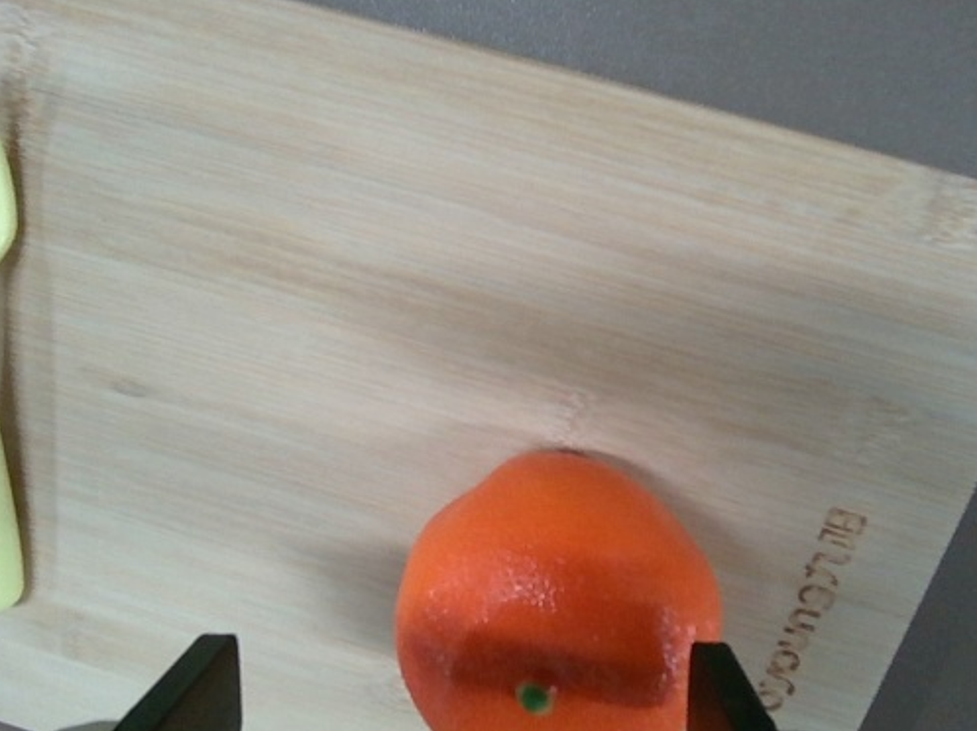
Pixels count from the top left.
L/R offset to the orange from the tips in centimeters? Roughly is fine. Right: 2 cm.
